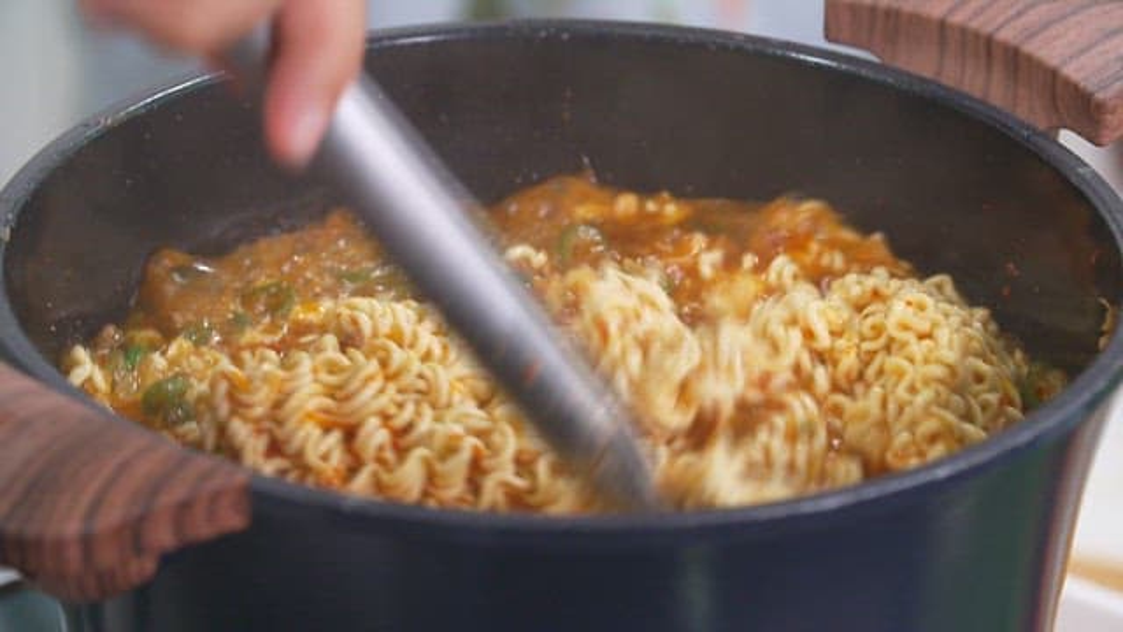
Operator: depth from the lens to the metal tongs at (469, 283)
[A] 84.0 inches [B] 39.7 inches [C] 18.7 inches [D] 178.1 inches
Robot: C
